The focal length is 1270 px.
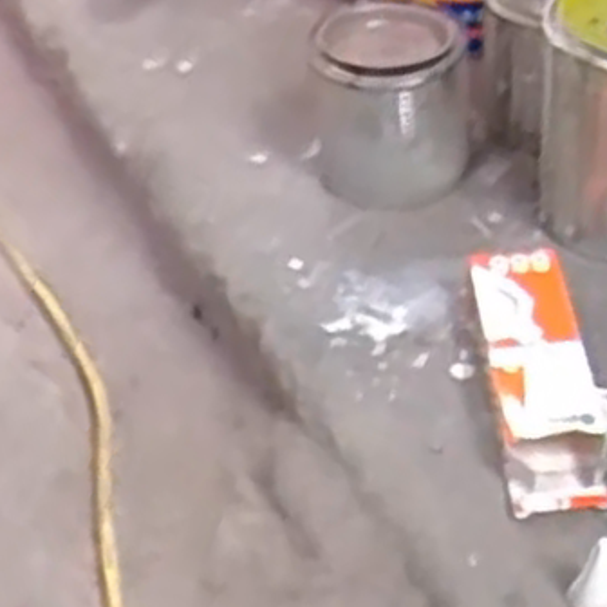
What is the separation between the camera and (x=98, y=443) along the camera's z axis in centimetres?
56.7

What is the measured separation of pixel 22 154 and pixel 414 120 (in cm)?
28.8

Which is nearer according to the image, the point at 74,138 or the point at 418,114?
the point at 418,114

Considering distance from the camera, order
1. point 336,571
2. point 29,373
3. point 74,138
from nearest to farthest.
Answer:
1. point 336,571
2. point 29,373
3. point 74,138

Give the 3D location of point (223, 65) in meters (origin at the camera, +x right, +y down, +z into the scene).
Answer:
(-0.041, -0.123, 0.678)

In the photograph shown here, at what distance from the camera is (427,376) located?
522 millimetres

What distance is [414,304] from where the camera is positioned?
1.817ft

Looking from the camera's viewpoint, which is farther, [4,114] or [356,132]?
[4,114]

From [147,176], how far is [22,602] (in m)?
0.245

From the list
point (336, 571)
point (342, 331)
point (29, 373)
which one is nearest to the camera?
point (336, 571)

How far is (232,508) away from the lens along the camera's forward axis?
531mm

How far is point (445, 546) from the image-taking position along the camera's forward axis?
46.4 cm

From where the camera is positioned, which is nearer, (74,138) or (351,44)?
(351,44)

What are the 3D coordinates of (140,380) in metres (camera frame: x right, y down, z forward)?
(-0.078, 0.037, 0.610)

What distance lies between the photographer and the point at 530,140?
24.37 inches

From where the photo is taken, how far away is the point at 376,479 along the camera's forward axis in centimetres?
49.1

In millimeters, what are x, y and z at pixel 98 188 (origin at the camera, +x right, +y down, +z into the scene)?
(-111, -62, 708)

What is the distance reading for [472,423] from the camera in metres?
0.502

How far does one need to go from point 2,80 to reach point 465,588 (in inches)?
18.90

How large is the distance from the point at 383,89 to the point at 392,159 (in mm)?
39

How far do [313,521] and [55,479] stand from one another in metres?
0.129

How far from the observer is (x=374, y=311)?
553 millimetres

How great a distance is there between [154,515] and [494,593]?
0.552 feet
